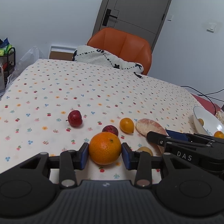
Give me the depth of the brighter red fruit @ <75, 118>. Answer: 0.190 m
Now find how far the spot at pixel <25, 51> is from the brighter red fruit @ <75, 118>. Answer: 1.722 m
In this picture, how far from the camera is the table @ <47, 83>? Answer: 0.274 m
I'd like to know which is nearer the camera: the small yellow-orange citrus @ <126, 125> or the spot at pixel <46, 38>. Answer: The small yellow-orange citrus @ <126, 125>
